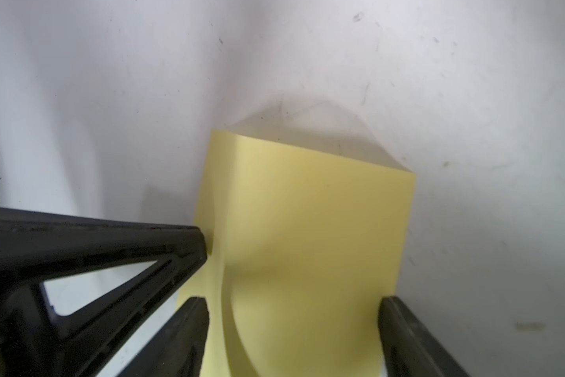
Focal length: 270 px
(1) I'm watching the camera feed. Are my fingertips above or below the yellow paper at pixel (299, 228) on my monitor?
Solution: Below
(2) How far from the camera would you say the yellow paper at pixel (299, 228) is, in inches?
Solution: About 4.1 inches
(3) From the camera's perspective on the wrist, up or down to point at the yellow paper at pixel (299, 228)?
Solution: Up
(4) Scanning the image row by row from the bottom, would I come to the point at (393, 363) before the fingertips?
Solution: Yes
